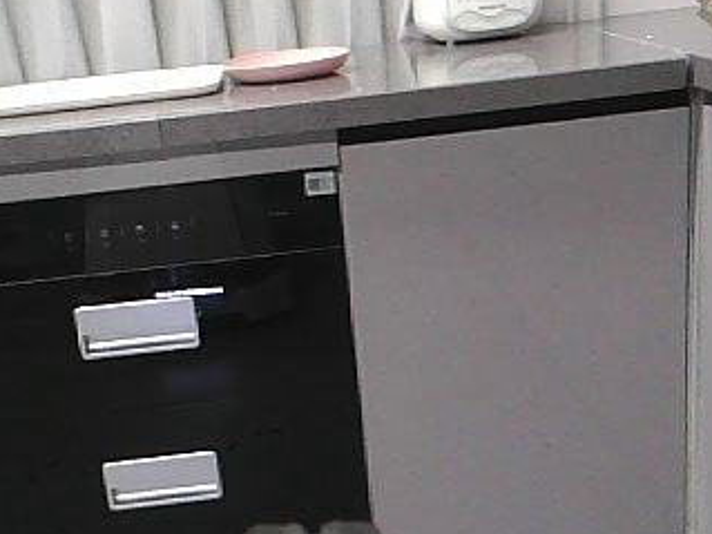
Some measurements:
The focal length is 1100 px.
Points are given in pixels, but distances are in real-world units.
The segment joining the spot at pixel (94, 177) and the spot at pixel (371, 39) has a length of 2.7ft.
Of the spot at pixel (5, 280) and the spot at pixel (371, 39), the shallower in depth is the spot at pixel (5, 280).
The distance between the camera and the spot at pixel (623, 298) comes out to 5.1ft.
